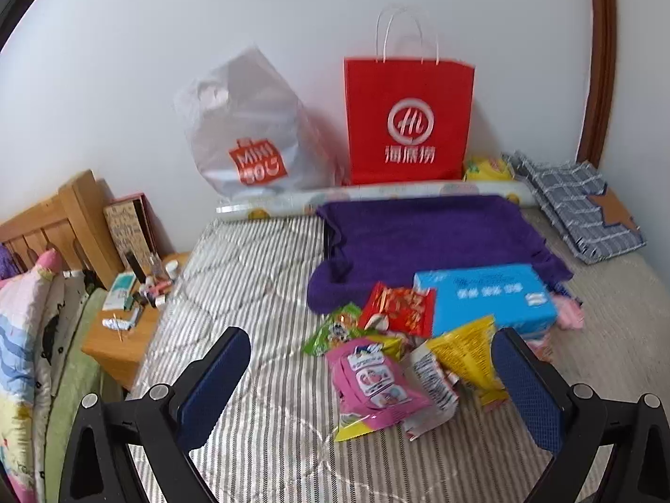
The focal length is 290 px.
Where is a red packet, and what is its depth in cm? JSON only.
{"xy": [399, 309], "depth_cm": 27.2}
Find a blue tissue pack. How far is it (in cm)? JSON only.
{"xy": [511, 292], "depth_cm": 29.0}
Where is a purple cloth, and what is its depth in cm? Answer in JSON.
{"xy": [385, 241], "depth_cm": 45.4}
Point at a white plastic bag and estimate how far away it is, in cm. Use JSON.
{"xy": [254, 141], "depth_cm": 43.8}
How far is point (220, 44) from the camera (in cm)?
44.1
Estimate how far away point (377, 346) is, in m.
0.237
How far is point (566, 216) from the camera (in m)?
0.444
